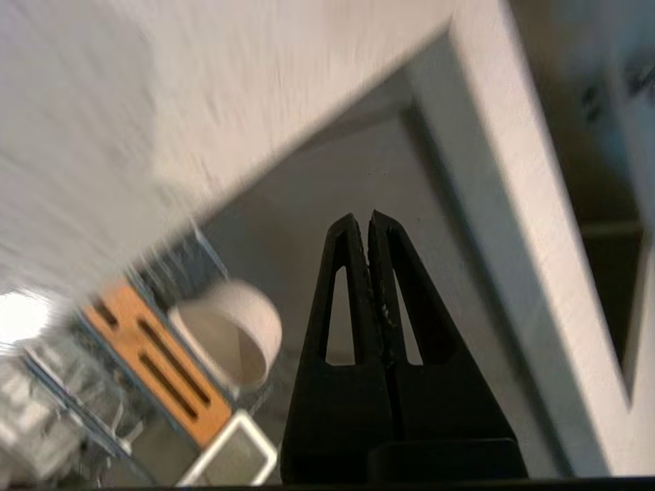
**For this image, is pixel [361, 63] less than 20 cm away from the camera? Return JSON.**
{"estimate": false}

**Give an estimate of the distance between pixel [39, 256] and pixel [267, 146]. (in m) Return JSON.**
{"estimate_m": 0.094}

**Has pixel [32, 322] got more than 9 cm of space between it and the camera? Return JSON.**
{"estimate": true}

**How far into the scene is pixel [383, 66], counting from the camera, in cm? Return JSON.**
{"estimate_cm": 25.6}

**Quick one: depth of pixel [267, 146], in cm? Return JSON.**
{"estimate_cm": 18.5}

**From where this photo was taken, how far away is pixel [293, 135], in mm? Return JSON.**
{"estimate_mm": 197}

